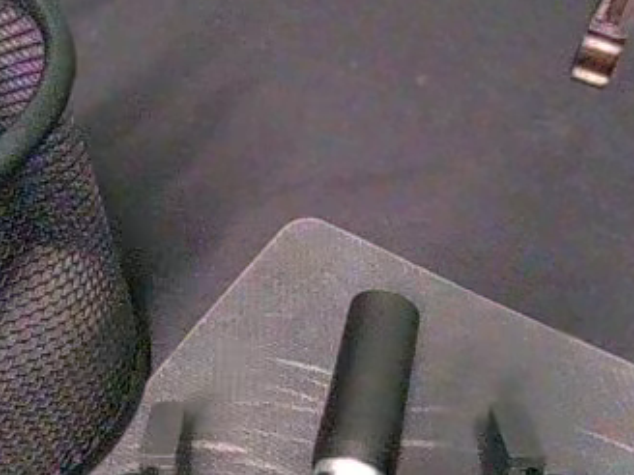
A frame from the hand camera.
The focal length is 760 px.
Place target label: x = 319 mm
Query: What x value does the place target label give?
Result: The place target label gives an x value of 319 mm.
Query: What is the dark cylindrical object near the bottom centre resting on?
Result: A grey flat sheet
Query: Can you tell how far the marker @ column 364, row 398 is from the camera? I need it in cm. Leave out the unit.
Result: 18.0
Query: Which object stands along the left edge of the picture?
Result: A black mesh holder
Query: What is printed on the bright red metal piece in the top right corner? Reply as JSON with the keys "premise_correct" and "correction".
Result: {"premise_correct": false, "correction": "The metal piece in the top right corner is not bright red; it is a shiny brownish, coppery colour, and no printing is visible on it."}
